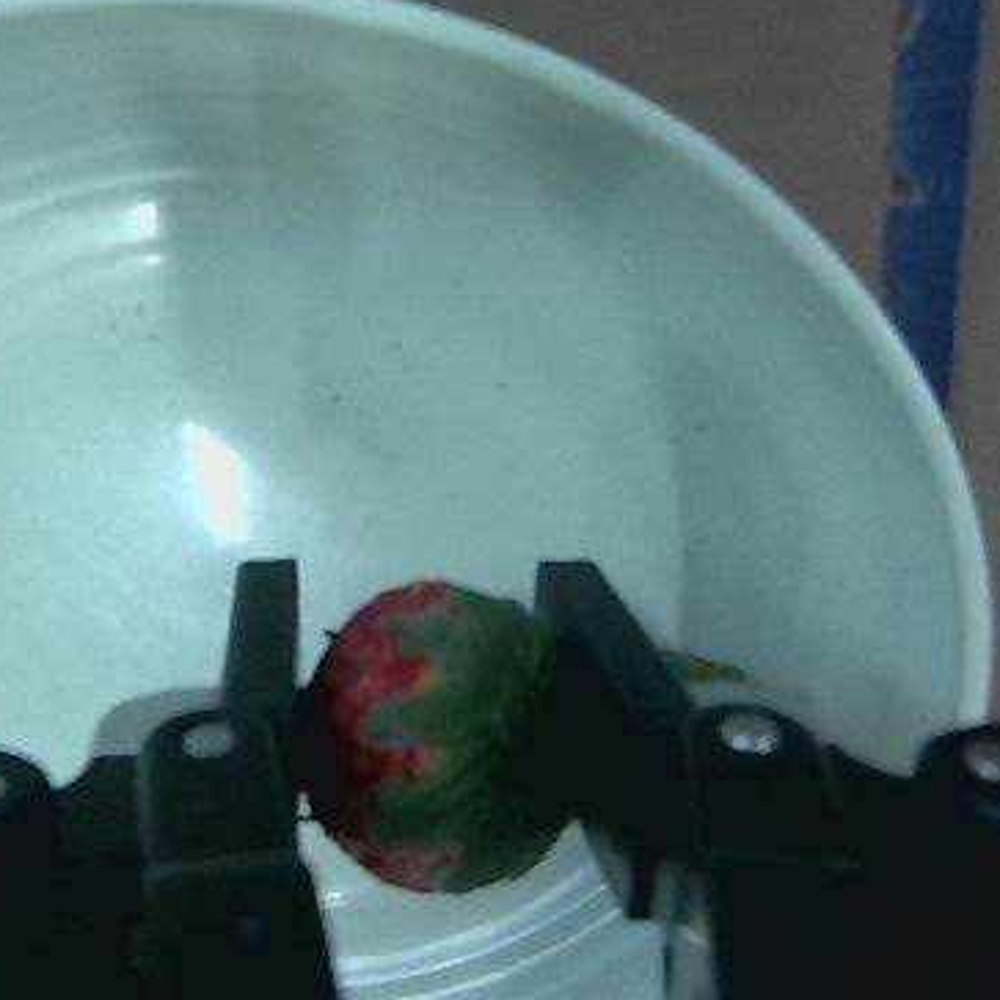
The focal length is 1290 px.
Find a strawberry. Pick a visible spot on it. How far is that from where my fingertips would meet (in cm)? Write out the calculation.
Where the fingertips would meet: pixel (428, 646), depth ≈ 15.9 cm
Strawberry: pixel (428, 698), depth ≈ 12.6 cm
Forward = object depth - fingertip depth = 12.6 - 15.9 = -3.3 cm
Right of the fingertips ≈ -0.2 cm
Down from the fingertips ≈ -0.3 cm
Distance = √(forward² + right² + down²) = √((-3.3)² + (-0.2)² + (-0.3)²) = 3.3 cm
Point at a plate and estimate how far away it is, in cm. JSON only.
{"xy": [53, 298], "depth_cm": 16.9}
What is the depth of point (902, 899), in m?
0.086
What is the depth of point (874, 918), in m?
0.082
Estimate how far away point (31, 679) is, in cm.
19.5
